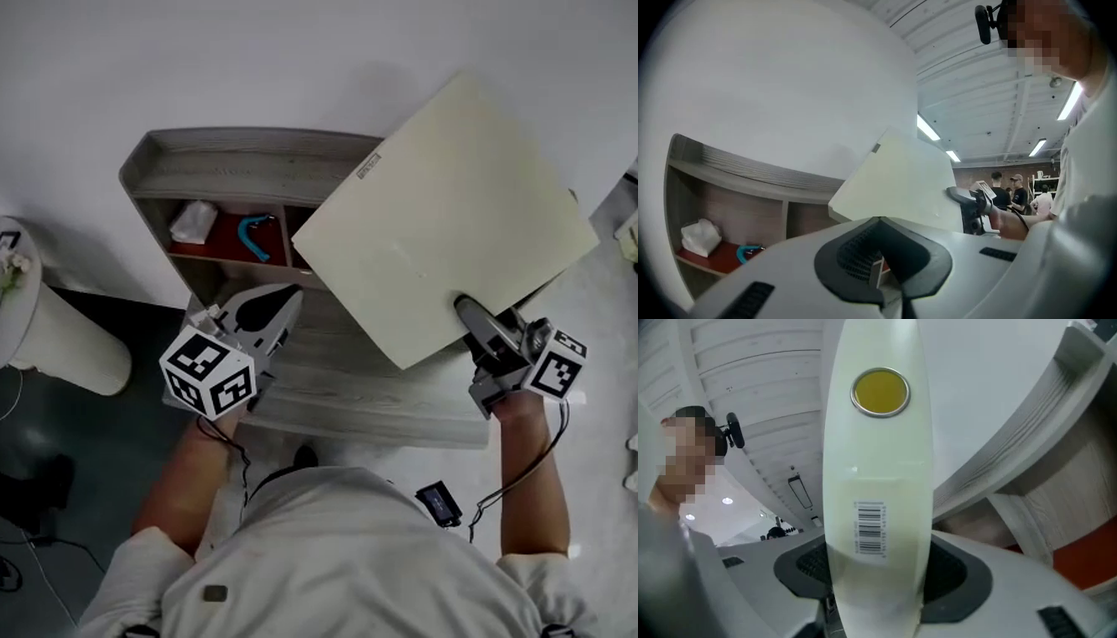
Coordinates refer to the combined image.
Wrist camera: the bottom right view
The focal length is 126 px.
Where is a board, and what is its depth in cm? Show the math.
Location: (879, 464)
Edges: (823, 483), (931, 483)
Span in pixels = 931 - 823 = 108 px
True span ≈ 7.3 cm
Depth = focal length * true span / span in pixels = 126 * 7.3 / 108 = 8.5 cm
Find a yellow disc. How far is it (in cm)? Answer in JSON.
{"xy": [880, 392], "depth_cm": 8.2}
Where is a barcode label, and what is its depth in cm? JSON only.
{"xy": [871, 527], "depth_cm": 7.9}
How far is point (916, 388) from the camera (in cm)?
8.3
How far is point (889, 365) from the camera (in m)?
0.084
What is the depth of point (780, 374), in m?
0.883
